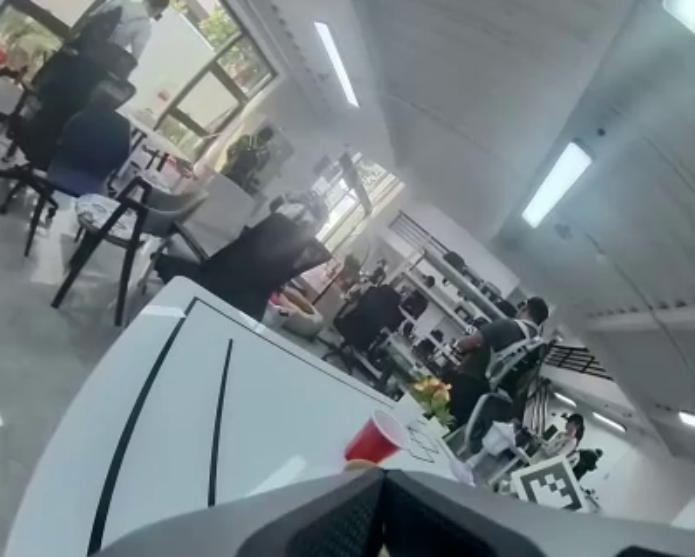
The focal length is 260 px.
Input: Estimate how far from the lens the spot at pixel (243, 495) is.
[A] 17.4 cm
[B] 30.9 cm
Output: A
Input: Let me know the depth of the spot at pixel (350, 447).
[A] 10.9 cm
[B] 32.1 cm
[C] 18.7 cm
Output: B
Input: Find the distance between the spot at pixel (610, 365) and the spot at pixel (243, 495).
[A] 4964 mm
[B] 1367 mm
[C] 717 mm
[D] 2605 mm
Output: A
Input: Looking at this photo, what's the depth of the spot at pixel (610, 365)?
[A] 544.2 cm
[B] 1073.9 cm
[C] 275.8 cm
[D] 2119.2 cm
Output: C
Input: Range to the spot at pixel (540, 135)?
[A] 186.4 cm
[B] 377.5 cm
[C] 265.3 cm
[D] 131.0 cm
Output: A
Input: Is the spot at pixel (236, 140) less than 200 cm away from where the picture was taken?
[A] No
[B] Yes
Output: A
